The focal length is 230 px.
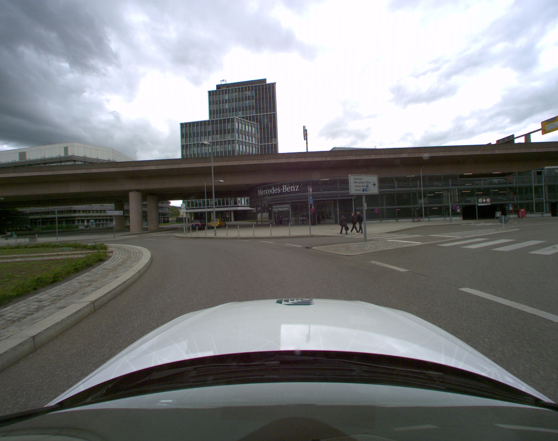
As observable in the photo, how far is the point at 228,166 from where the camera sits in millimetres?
38357

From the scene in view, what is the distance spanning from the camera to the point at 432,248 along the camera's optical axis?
9.02 meters

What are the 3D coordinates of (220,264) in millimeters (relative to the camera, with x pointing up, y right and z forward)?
(-1438, -1952, 7757)

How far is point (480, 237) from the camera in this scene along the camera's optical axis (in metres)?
12.1

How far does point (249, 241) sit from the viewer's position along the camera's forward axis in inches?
613

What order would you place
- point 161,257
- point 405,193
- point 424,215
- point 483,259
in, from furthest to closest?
point 405,193 > point 424,215 > point 161,257 > point 483,259

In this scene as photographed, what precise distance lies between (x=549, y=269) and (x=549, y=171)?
48.7 m

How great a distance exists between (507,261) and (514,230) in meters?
12.9

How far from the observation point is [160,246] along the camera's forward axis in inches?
572

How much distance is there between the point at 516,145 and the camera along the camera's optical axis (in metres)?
33.5

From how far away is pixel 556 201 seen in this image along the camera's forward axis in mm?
32312

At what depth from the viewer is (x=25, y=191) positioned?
150 feet

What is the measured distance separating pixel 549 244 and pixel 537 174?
1620 inches

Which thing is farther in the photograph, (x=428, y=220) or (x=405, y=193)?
(x=405, y=193)

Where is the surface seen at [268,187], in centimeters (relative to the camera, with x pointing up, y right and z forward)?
(662, -204, 4595)

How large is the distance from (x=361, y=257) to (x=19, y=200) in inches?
2895

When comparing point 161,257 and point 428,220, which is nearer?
point 161,257

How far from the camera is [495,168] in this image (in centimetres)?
3765

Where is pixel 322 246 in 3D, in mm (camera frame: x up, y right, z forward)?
(-1269, 2178, 11219)

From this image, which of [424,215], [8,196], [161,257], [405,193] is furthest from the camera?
[8,196]

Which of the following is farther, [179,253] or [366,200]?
[366,200]

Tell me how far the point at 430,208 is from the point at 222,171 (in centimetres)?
3466

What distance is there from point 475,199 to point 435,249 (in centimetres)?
3509
